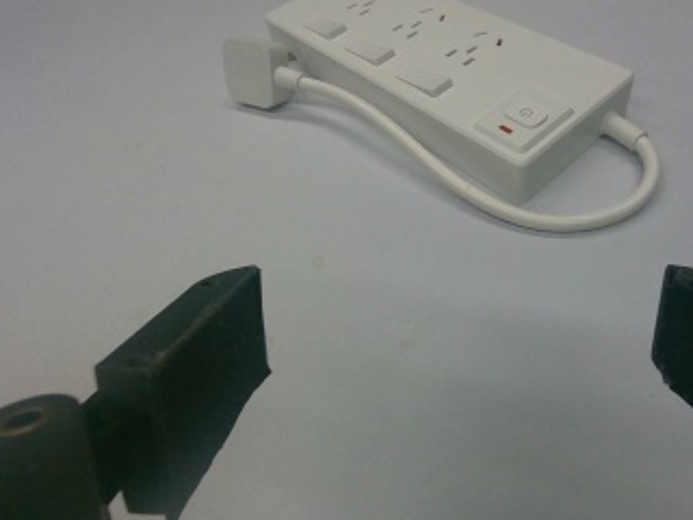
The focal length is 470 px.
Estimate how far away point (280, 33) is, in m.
0.295
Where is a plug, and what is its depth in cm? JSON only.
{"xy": [254, 57], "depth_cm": 26.1}
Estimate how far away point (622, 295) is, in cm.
18.2
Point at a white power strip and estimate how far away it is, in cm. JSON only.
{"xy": [505, 100], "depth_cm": 22.0}
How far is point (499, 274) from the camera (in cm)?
19.4
